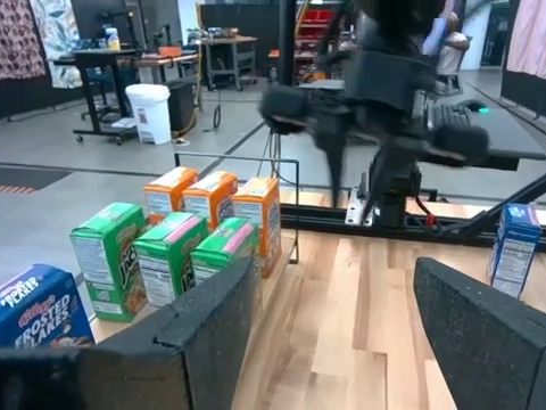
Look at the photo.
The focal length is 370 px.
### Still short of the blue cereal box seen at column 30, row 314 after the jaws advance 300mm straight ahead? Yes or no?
No

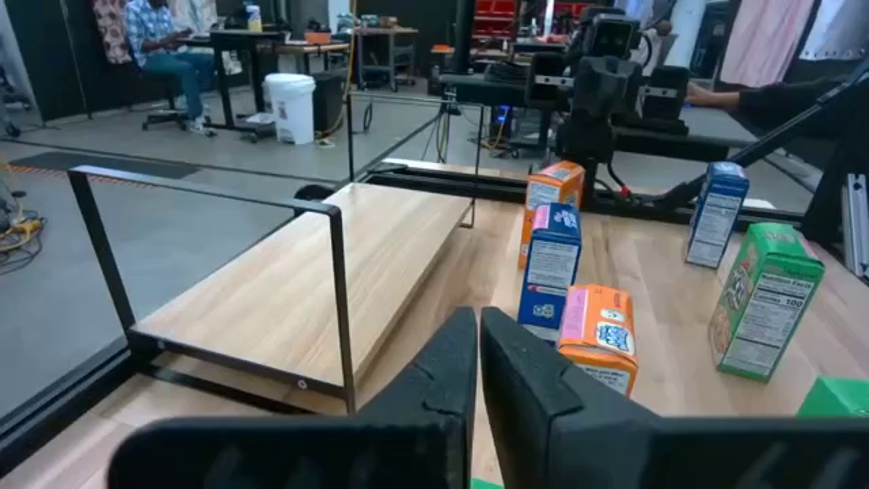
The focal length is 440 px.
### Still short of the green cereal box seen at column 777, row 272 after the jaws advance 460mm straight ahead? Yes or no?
No

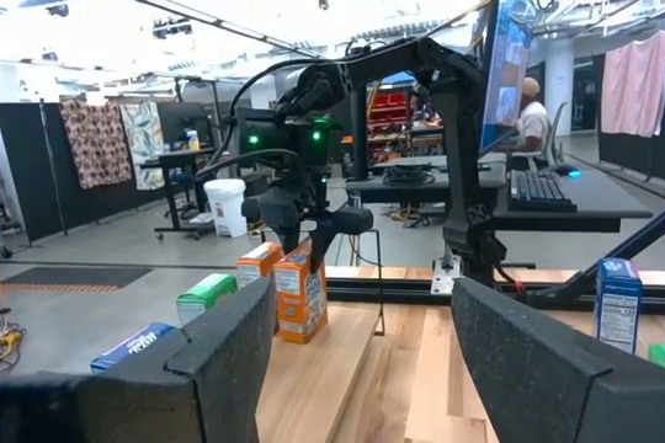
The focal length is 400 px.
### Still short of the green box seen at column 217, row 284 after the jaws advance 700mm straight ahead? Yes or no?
No

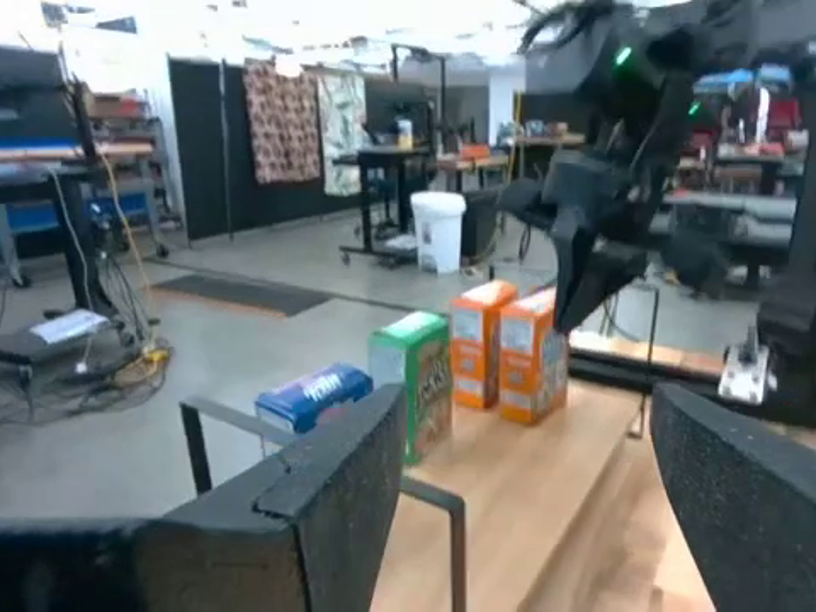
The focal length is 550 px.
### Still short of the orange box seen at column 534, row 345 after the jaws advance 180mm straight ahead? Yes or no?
Yes

